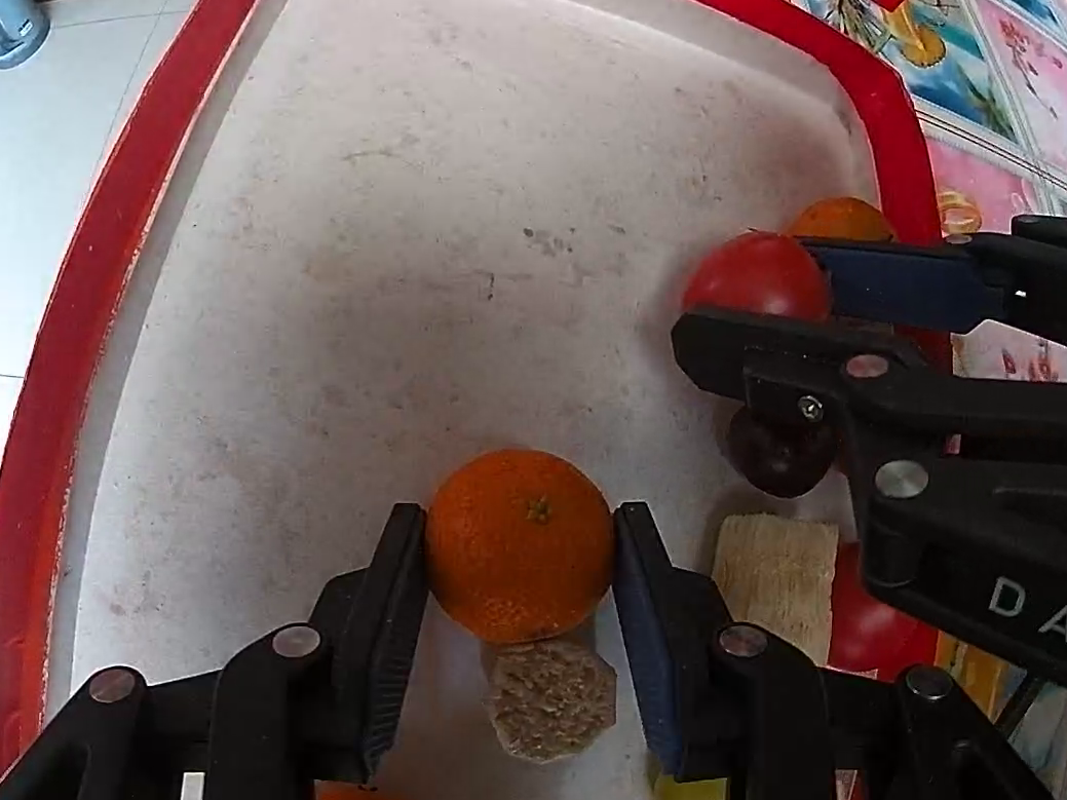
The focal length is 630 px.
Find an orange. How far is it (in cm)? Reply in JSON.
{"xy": [519, 529], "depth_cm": 10.2}
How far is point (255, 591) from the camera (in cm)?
11.5
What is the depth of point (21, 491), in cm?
8.7
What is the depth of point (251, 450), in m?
0.12
